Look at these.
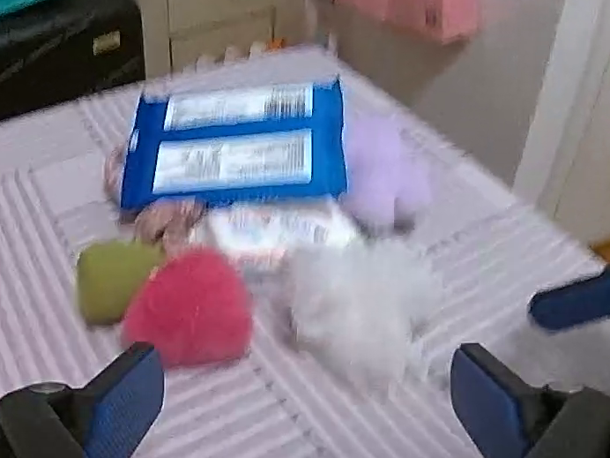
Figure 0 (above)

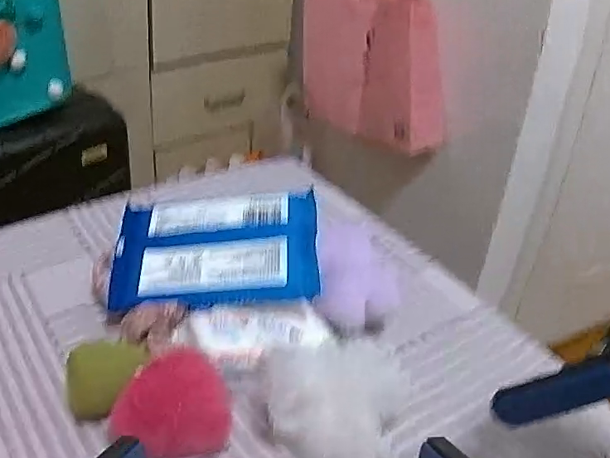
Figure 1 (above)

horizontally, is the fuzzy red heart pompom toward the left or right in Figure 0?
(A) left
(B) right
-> A
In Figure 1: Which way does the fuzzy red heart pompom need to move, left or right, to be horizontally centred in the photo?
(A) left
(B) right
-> B
